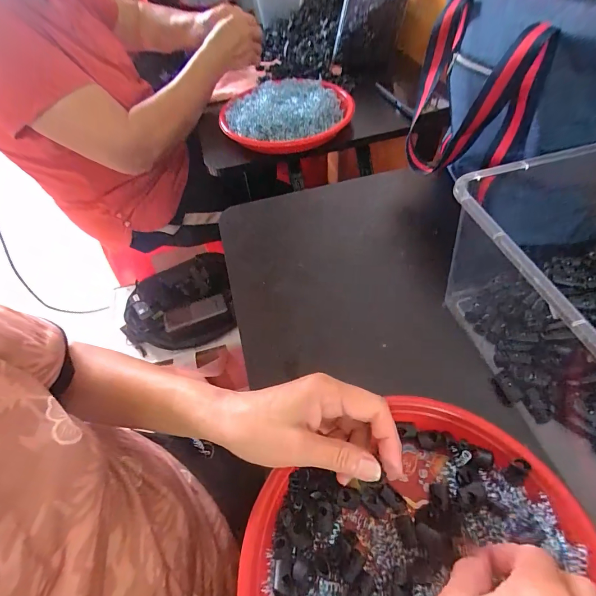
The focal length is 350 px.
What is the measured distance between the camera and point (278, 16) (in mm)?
938

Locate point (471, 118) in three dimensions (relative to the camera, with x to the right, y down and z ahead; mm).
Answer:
(190, -196, 379)

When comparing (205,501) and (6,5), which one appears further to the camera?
(6,5)

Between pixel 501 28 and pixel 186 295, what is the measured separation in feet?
2.19

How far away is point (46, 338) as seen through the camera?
29.3 centimetres

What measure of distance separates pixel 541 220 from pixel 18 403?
0.54m

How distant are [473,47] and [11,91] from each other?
2.296ft

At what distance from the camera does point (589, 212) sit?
15.25 inches

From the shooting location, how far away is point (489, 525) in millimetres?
256

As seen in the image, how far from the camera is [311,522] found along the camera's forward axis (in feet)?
0.86

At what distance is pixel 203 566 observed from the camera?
1.043 ft

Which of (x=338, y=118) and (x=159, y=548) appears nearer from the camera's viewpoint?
(x=159, y=548)

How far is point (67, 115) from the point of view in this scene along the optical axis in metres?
0.60

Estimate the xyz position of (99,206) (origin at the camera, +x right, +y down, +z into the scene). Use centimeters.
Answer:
(-45.0, -20.8, 78.7)

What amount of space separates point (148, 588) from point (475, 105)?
526 millimetres

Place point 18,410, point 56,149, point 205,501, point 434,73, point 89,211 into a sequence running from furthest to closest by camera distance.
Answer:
1. point 89,211
2. point 56,149
3. point 434,73
4. point 205,501
5. point 18,410

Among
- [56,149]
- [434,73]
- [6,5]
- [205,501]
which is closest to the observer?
[205,501]

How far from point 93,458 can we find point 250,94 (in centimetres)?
63.0

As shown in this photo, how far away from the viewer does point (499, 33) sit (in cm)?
40.3

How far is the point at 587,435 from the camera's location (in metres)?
0.29

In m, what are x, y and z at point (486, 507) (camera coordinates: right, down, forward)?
(0.141, 0.157, 0.260)

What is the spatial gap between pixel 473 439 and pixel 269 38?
100.7 centimetres
